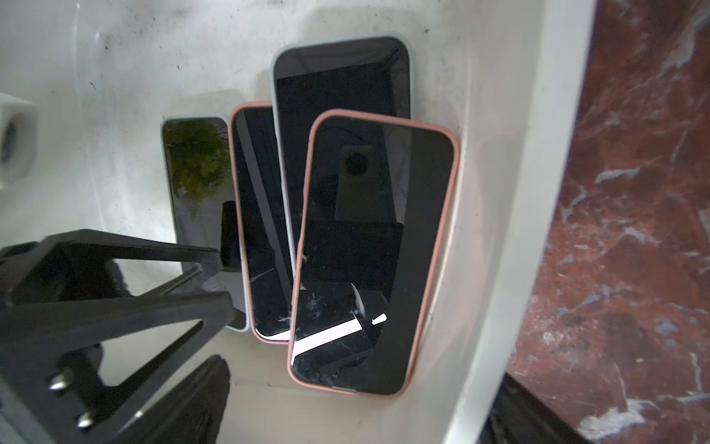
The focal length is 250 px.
1. Is 7 centimeters more than the distance from the fingertips to the pink-cased phone located at (334,113)?
Options: No | Yes
No
